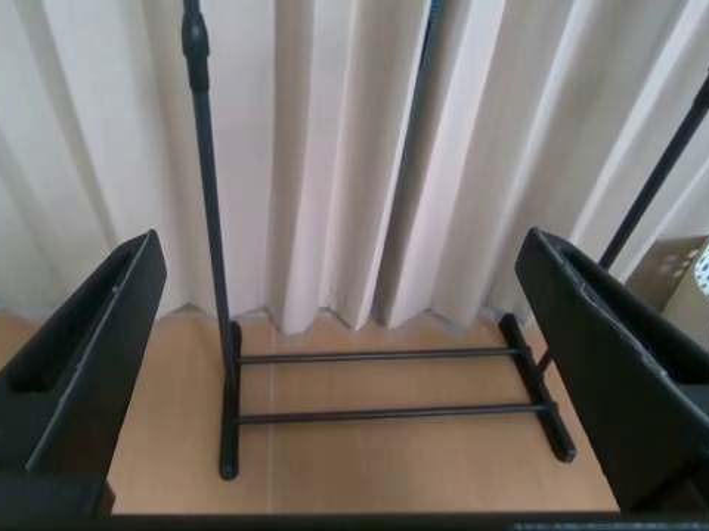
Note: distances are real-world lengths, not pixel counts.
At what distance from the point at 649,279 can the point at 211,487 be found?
124.7 cm

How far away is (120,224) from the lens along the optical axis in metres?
1.010

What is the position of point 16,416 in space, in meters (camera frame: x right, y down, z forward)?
(-0.083, 0.037, 0.111)

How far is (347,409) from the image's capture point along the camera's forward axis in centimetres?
116.9

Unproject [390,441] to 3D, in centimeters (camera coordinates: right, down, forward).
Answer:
(8.0, 40.7, 112.5)

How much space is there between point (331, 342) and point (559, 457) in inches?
23.51

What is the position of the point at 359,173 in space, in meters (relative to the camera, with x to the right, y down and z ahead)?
(0.008, -0.194, 1.020)

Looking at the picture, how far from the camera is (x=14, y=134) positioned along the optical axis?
0.856 m

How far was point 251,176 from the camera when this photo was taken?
99.4cm

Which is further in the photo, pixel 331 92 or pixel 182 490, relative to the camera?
pixel 182 490

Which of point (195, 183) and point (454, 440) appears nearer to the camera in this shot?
point (195, 183)

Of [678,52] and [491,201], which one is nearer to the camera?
[678,52]

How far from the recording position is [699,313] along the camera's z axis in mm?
1169

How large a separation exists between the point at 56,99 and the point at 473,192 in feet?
2.789

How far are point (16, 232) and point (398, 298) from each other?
919 millimetres

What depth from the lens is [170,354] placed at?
4.047 feet

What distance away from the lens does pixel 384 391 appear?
47.81 inches

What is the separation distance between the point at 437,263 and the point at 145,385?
31.33 inches

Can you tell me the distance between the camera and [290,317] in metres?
1.233

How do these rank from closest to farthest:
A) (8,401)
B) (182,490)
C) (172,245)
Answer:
(8,401), (182,490), (172,245)

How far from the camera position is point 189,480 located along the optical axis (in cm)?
100.4

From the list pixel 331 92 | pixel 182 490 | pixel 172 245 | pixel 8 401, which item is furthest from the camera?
pixel 172 245

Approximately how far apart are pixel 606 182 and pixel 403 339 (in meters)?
0.612
